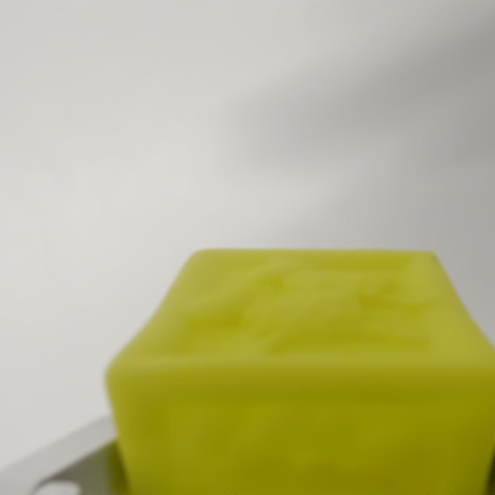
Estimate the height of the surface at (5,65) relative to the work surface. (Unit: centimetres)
0.0 cm.
